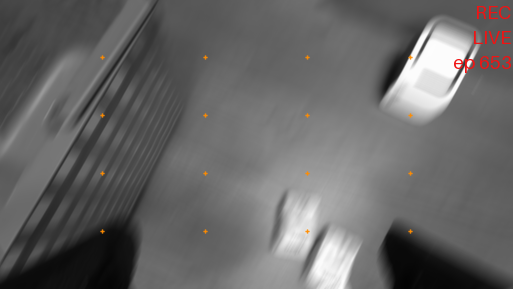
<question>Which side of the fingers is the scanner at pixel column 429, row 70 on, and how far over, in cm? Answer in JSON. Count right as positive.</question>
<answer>{"right_cm": 27.3}</answer>
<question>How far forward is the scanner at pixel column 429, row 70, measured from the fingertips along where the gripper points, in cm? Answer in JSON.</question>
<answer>{"estimate_cm": 35.0}</answer>
